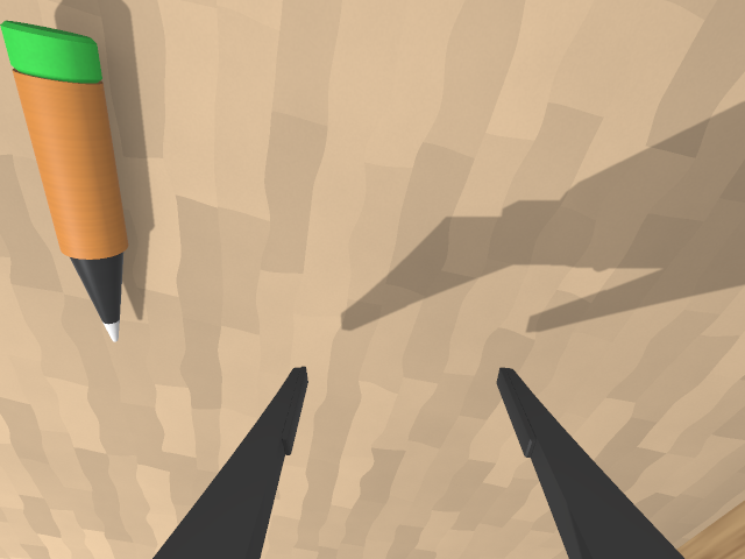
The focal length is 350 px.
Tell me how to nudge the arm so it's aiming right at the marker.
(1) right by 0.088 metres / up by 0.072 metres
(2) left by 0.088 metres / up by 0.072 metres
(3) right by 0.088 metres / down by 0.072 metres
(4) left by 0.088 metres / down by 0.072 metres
(2)
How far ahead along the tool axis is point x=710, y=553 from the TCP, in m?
0.009 metres
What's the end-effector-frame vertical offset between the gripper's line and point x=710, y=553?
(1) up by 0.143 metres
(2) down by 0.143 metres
(2)
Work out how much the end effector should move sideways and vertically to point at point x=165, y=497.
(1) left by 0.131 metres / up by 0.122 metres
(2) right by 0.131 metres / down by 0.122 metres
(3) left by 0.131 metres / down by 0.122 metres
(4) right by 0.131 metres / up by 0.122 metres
(3)
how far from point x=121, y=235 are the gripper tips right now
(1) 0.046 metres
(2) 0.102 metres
(2)
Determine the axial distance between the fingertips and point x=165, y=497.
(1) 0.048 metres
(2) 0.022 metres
(2)
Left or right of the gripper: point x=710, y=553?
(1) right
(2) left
(1)
